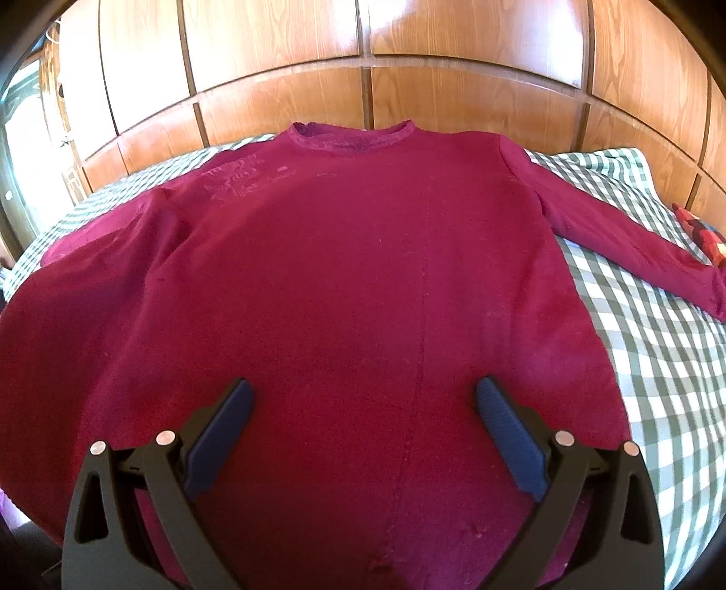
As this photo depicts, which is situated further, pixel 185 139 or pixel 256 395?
pixel 185 139

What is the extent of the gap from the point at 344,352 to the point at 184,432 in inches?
2.82

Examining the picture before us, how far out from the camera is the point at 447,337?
0.389 ft

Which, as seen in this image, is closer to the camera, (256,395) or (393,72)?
(256,395)

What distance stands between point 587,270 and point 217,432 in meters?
0.233

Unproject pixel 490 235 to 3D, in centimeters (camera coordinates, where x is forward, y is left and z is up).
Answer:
(15.8, -7.9, 4.3)

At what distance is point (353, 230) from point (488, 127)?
0.407m

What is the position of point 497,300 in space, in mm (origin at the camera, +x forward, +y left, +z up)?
(128, -66, 2)

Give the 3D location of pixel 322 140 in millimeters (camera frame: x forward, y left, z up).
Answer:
(269, 46, 180)

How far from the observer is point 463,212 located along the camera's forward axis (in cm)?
17.3

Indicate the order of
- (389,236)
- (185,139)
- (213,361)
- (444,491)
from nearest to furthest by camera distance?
(444,491), (213,361), (389,236), (185,139)

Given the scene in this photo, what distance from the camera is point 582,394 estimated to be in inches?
3.58

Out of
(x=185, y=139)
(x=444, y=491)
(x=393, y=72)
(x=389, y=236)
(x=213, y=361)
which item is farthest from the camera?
(x=185, y=139)

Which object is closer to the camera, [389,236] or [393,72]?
[389,236]

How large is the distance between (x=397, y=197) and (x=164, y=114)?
0.709m

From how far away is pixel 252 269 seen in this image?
0.483ft

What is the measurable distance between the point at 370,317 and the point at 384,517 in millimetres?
85

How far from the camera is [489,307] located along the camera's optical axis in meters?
0.126

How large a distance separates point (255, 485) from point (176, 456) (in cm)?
3.5

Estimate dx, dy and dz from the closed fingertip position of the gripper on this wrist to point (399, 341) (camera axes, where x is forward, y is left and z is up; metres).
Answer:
(-0.010, -0.014, 0.020)

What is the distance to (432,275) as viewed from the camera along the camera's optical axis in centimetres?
13.9

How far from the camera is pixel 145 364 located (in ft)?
0.361

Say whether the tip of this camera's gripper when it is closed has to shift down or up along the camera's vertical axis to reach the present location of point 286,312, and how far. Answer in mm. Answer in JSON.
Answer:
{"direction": "up", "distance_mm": 33}

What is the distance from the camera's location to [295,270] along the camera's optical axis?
14.5cm

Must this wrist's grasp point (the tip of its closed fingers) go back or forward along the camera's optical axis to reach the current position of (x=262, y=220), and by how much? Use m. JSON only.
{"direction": "forward", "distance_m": 0.045}

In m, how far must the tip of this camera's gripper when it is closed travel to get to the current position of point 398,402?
0.030

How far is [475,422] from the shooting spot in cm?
9.5
